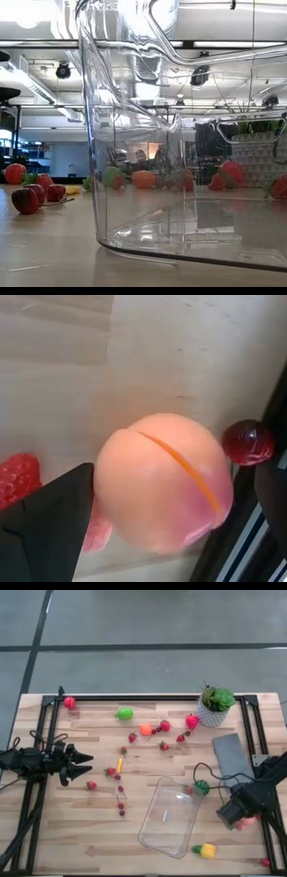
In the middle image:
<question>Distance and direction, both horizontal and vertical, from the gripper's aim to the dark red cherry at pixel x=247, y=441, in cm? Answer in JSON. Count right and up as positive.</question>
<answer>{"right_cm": 3.1, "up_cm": 0.5}</answer>
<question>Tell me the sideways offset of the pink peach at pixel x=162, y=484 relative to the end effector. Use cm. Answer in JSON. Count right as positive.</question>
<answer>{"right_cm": -0.9}</answer>
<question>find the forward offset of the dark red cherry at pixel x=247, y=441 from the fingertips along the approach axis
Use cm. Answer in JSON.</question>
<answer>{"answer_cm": 2.0}</answer>
